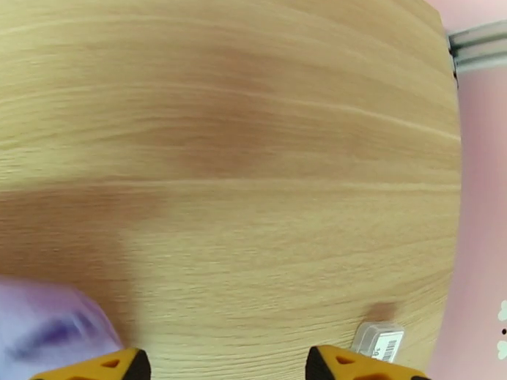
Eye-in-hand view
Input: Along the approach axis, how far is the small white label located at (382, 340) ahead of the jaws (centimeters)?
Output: approximately 5.7 cm
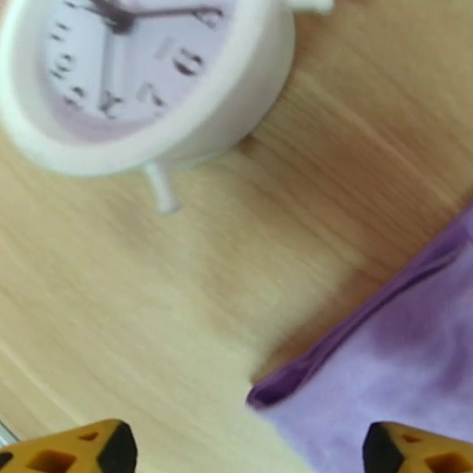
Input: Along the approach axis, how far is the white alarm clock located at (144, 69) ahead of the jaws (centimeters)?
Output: approximately 3.7 cm
